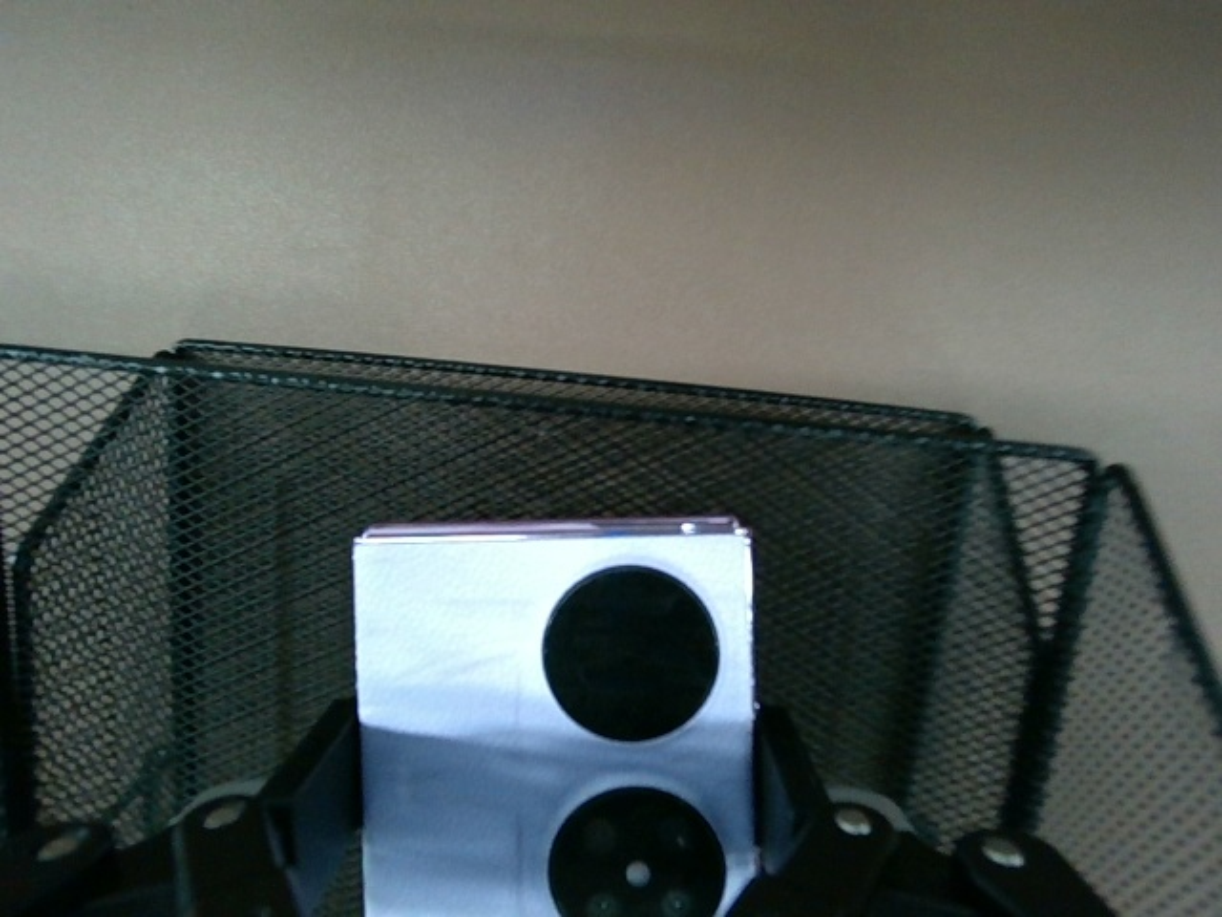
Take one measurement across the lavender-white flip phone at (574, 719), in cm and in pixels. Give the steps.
True size ~ 7.2 cm
Edge pixels: (361, 724), (752, 715)
Apparent size = sqrt((752 - 361)**2 + (724 - 715)**2) = 391 px
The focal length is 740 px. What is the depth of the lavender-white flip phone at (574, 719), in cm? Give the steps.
Depth = focal length * true size / apparent size = 740 * 7.2 / 391 = 13.6 cm
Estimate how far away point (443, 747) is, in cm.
13.4
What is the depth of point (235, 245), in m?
0.215
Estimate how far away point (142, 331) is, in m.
0.220
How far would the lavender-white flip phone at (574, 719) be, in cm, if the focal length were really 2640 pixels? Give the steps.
Depth = focal length * true size / apparent size = 2640 * 7.2 / 391 = 48.6 cm
